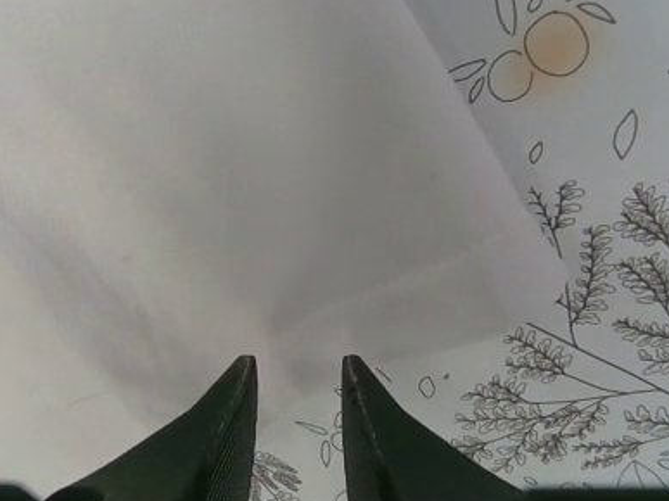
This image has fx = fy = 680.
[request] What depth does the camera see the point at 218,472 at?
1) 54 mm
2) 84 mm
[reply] 2
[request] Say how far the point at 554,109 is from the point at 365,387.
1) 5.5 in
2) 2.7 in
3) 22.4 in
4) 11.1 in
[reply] 2
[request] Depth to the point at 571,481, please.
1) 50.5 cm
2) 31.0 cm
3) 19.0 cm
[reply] 3
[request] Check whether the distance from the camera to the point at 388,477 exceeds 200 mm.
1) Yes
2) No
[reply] 2
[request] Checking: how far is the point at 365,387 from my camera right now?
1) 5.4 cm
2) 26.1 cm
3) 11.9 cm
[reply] 3
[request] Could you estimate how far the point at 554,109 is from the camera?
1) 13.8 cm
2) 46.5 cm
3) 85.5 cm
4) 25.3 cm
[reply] 1
